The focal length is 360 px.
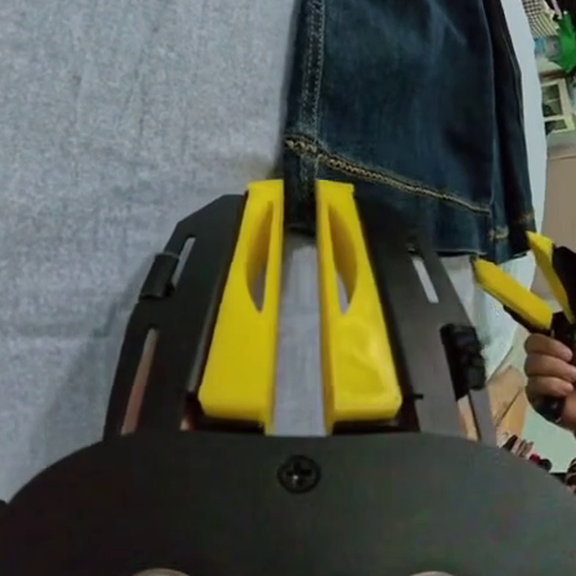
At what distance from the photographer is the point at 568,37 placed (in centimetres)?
121.3

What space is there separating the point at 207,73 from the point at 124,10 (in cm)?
4.6

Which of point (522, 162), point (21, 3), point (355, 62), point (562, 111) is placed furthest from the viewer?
point (562, 111)

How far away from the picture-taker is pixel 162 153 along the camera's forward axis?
13.2cm

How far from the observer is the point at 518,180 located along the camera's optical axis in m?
0.411

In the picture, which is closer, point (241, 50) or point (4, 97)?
point (4, 97)

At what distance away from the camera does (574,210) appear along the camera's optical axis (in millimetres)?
1903

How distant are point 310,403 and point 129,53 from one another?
0.199m

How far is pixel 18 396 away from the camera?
0.359ft

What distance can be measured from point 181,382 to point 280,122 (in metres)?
0.141

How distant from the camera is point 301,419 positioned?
0.207 metres

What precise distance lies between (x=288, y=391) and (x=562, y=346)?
0.290 metres

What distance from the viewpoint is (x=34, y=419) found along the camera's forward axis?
11.4cm

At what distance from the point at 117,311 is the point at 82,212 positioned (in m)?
0.039

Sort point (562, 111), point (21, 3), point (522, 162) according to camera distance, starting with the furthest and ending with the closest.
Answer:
point (562, 111)
point (522, 162)
point (21, 3)

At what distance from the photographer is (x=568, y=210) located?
1.928 meters

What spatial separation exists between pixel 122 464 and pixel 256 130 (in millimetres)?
149

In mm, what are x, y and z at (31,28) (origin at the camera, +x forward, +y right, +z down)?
(87, -95, -85)

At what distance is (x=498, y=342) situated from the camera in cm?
47.0

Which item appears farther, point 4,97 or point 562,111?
point 562,111

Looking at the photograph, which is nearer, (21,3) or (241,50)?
(21,3)

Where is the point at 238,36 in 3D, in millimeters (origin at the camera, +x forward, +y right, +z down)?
(144, -25, -118)

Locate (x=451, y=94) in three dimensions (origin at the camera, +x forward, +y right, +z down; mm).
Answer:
(276, 152, -169)
